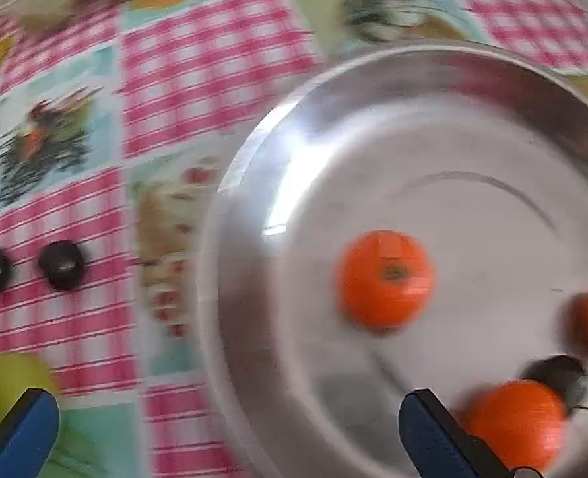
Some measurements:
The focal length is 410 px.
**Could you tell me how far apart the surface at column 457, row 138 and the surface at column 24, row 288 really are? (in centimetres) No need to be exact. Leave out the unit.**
24

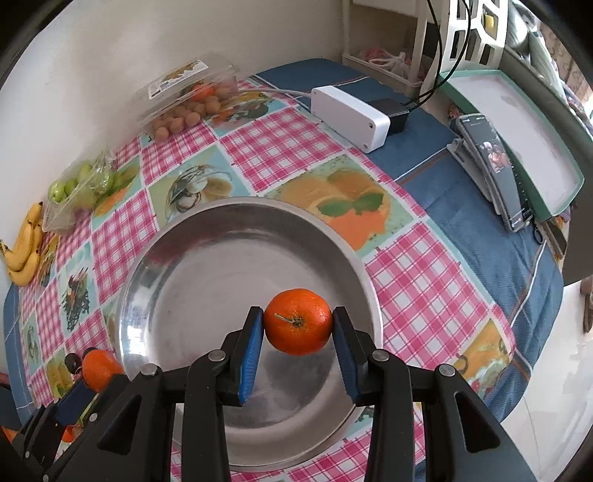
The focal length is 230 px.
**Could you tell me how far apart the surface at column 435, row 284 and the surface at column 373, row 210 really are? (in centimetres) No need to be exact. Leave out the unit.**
9

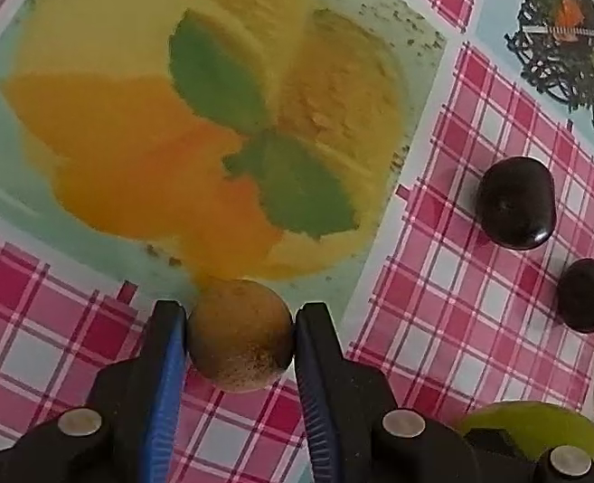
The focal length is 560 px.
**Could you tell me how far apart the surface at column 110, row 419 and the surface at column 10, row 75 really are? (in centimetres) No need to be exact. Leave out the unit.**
8

